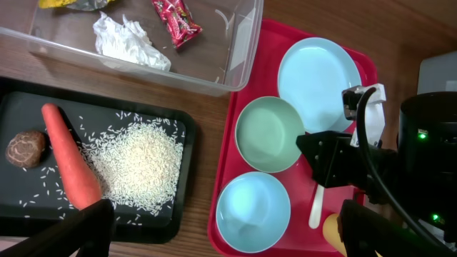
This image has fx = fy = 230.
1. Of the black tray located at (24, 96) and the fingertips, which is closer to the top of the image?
The black tray located at (24, 96).
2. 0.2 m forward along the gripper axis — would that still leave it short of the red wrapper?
Yep.
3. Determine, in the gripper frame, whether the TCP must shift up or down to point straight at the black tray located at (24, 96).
Down.
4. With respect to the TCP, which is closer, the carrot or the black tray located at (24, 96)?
The carrot.
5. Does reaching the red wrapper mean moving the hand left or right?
Left.
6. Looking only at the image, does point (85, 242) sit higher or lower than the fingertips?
Lower.
